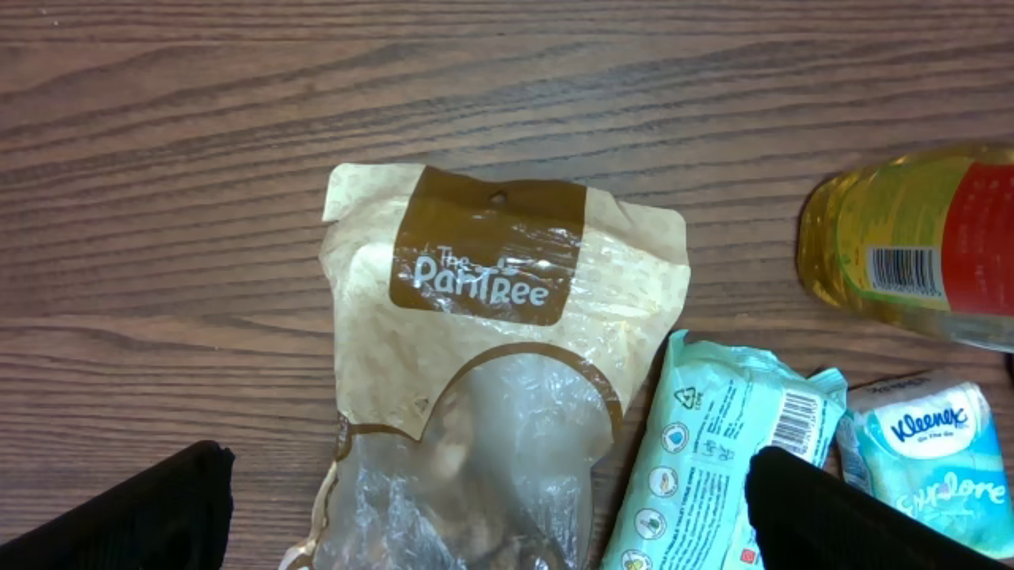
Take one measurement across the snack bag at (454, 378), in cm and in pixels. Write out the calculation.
Physical size ≈ 11.9 cm
Endpoints: (335, 364), (628, 400)
Size in pixels = √((628 - 335)² + (400 - 364)²) = 295 px
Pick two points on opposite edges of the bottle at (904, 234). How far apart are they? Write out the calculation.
Physical size ≈ 6.1 cm
Endpoints: (904, 155), (904, 328)
Size in pixels = 328 - 155 = 173 px
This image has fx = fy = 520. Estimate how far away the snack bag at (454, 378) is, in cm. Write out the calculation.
Distance = focal length · physical size / size in pixels = 520 · 11.9 / 295 = 21.0 cm
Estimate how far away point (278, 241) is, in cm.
22.9
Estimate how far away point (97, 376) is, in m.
0.235
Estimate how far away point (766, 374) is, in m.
0.214
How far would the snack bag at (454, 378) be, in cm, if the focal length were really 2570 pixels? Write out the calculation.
Distance = focal length · physical size / size in pixels = 2570 · 11.9 / 295 = 103.7 cm
